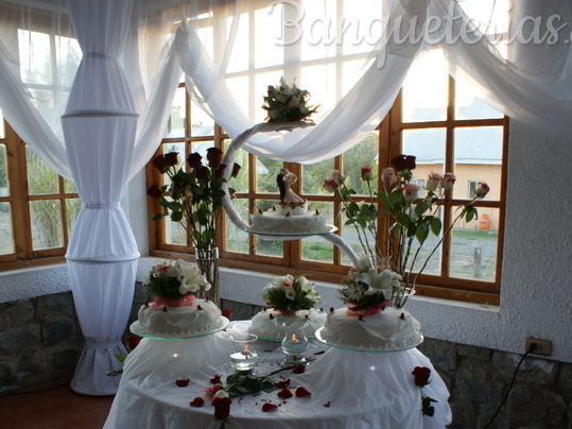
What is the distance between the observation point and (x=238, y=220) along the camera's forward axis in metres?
2.11

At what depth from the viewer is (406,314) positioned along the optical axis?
1742 millimetres

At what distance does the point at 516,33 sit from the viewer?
198 cm

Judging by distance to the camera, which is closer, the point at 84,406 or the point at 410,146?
the point at 410,146

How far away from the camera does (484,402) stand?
2.25m

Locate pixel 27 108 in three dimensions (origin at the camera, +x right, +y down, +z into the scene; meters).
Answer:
(-1.54, -0.63, 3.09)

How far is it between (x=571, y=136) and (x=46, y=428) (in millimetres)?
3008

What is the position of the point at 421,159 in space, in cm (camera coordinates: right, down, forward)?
(67, -27, 250)

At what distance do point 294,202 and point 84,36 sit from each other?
6.07ft

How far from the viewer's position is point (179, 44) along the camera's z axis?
2.89 metres

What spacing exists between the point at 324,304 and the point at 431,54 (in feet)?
4.43

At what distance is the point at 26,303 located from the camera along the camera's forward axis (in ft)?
10.8

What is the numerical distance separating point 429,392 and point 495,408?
708 millimetres

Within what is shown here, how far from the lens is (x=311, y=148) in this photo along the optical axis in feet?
7.96

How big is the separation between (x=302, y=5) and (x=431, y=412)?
1.90 metres

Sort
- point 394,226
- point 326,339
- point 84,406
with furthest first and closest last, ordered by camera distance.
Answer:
point 84,406, point 394,226, point 326,339

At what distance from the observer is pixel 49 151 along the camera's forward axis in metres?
3.16

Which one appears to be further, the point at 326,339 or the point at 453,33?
the point at 453,33

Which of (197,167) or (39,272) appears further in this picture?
(39,272)

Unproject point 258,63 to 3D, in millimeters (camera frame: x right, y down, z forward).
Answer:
(-144, -794, 2694)

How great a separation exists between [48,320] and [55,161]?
41.6 inches

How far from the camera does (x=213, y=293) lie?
2.28 m

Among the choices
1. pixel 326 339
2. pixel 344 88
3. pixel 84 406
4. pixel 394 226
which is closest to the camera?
pixel 326 339
